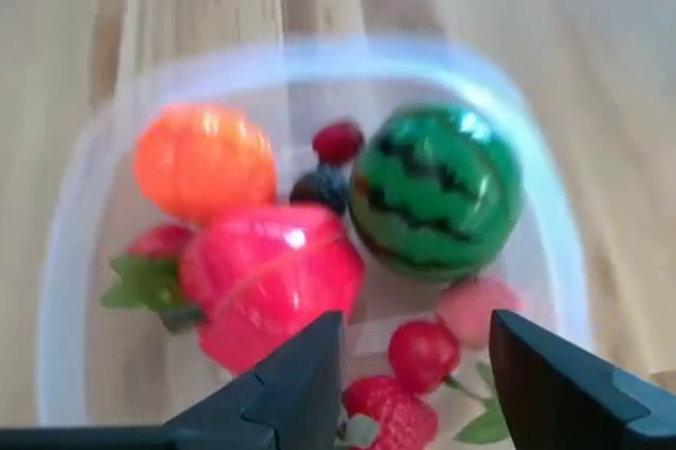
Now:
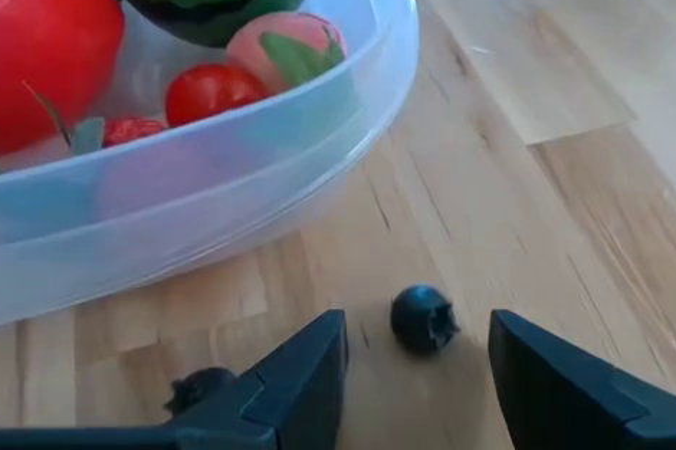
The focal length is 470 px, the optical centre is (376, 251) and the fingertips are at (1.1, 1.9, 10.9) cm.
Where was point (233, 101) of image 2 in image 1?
[442, 362]
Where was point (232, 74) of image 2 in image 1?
[439, 334]
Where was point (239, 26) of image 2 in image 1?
[446, 284]
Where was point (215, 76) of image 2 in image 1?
[426, 337]
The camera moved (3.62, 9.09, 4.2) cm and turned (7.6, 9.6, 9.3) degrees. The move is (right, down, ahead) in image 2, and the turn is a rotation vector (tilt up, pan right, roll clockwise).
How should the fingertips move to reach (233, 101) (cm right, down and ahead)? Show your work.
In image 1: (442, 362)
Lens distortion: small
Corrected for the turn = (442, 362) rotated by (-7.6, -9.6, -9.3) degrees = (387, 422)
Disparity in y = 422 − 101 = 321 px
Pixels from centre = 422 − 251 = 171 px
Depth = (focal length × move down − pixels from centre × move ahead) ÷ disparity = (470 × 9.09 − 171 × 4.2) ÷ 321 = (4272.3 − 718.2) ÷ 321 = 3554.1 ÷ 321 = 11.1 cm
Right of the camera = (x − centre x) × depth ÷ focal length = (233 − 376) × 11.1 ÷ 470 = -3.4 cm
Down from the camera = (y − centre y) × depth ÷ focal length = (101 − 251) × 11.1 ÷ 470 = -3.5 cm
From the fingertips = (right, down, depth) − fingertips = (-3.4, -3.5, 11.1) − (1.1, 1.9, 10.9) = (-4.5, -5.4, 0.2) cm
Between the fingers? no
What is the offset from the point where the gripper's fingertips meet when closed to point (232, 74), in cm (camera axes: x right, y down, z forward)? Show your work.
In image 1: (439, 334)
Lens distortion: small
Corrected for the turn = (439, 334) rotated by (-7.6, -9.6, -9.3) degrees = (379, 394)
Disparity in y = 394 − 74 = 320 px
Pixels from centre = 394 − 251 = 143 px
Depth = (focal length × move down − pixels from centre × move ahead) ÷ disparity = (470 × 9.09 − 143 × 4.2) ÷ 320 = (4272.3 − 600.6) ÷ 320 = 3671.7 ÷ 320 = 11.5 cm
Right of the camera = (x − centre x) × depth ÷ focal length = (232 − 376) × 11.5 ÷ 470 = -3.5 cm
Down from the camera = (y − centre y) × depth ÷ focal length = (74 − 251) × 11.5 ÷ 470 = -4.3 cm
From the fingertips = (right, down, depth) − fingertips = (-3.5, -4.3, 11.5) − (1.1, 1.9, 10.9) = (-4.6, -6.2, 0.6) cm
Between the fingers? no
